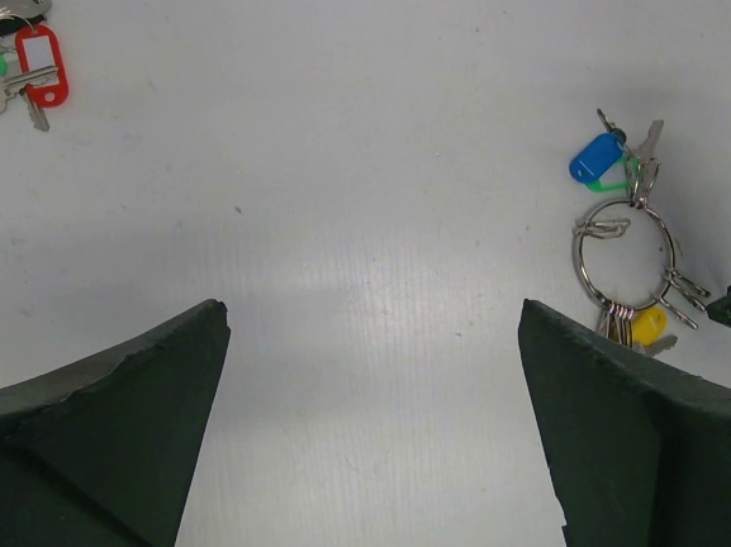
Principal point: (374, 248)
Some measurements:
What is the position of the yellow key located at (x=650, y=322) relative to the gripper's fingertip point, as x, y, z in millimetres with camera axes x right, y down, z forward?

200, 36, 208

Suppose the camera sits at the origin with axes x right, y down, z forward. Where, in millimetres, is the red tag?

-195, -118, 284

